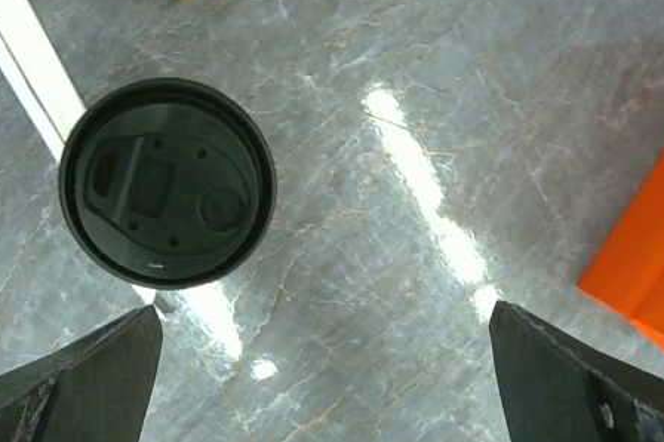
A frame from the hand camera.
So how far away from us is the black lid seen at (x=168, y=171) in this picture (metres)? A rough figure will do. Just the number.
0.23

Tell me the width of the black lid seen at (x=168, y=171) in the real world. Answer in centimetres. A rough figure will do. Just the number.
9

